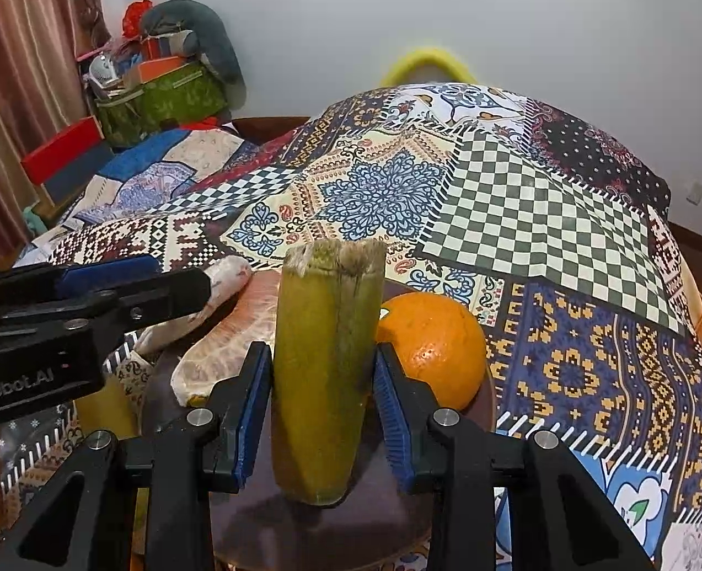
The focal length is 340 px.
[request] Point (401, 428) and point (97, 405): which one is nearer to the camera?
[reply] point (401, 428)
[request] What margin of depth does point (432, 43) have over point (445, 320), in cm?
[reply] 83.8 cm
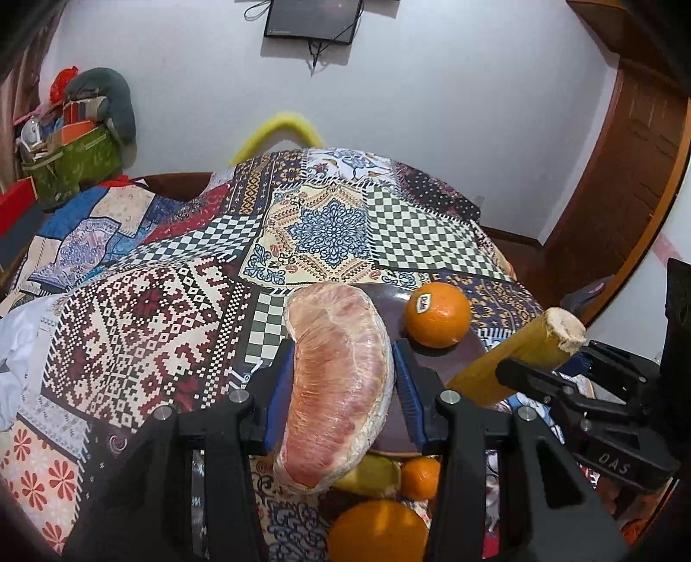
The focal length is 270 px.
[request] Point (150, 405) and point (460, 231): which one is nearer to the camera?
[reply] point (150, 405)
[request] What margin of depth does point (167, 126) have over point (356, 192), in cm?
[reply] 52.6 cm
